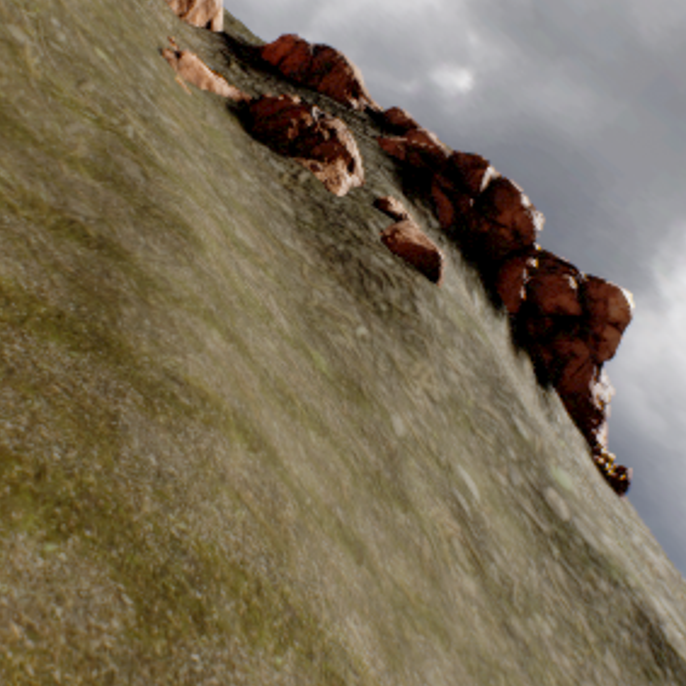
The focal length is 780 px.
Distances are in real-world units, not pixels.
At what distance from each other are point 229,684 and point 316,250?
63.3 feet

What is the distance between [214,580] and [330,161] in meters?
26.5

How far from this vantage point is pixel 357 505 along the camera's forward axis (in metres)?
15.1

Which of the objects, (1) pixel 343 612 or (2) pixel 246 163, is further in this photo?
(2) pixel 246 163

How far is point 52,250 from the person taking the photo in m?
11.4

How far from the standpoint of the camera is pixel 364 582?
42.2 ft

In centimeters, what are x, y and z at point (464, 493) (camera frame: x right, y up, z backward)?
(326, -395, -2177)

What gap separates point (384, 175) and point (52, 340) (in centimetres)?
2849

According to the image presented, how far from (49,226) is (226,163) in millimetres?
14242

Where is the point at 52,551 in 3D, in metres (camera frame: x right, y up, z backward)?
(-2.62, -1.83, -7.16)

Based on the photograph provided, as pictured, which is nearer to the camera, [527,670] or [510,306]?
[527,670]

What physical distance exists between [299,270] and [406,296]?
5688 millimetres

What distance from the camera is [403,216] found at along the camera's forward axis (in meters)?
32.4

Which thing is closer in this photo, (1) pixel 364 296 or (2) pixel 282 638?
(2) pixel 282 638

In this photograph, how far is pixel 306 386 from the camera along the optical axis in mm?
16921

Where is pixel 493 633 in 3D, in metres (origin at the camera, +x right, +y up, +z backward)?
(3.23, -6.18, -17.79)

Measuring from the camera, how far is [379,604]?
12954mm

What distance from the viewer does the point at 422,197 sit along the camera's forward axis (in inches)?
1502

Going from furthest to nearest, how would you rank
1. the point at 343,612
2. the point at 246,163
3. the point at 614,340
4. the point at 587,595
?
the point at 614,340 > the point at 246,163 > the point at 587,595 > the point at 343,612

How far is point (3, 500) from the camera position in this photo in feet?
23.2

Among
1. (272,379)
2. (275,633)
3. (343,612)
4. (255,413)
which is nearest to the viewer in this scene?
(275,633)

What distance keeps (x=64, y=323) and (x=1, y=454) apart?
2.95 m

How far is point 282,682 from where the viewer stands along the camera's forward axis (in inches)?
341
